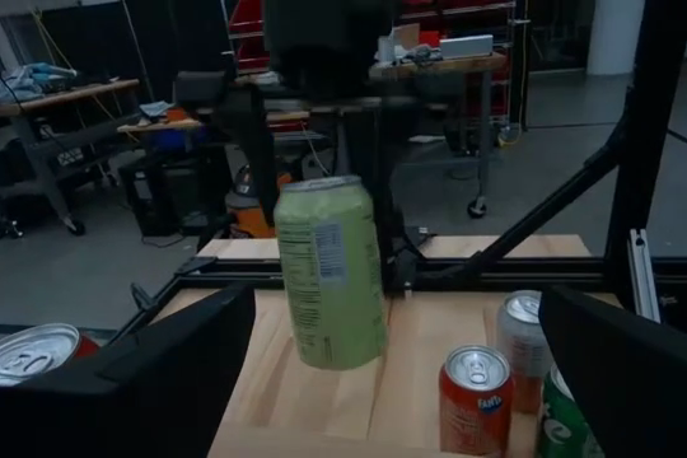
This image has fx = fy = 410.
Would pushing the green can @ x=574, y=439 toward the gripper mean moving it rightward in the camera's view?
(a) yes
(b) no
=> b
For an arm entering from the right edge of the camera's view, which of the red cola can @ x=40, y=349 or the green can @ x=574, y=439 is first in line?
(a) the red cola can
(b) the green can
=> b
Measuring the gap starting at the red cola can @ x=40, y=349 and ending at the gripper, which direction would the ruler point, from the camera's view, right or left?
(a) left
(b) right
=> b
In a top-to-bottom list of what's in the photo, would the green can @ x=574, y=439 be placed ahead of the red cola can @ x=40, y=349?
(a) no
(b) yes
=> a
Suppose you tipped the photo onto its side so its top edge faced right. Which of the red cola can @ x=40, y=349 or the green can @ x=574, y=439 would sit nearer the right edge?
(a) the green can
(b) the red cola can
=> b
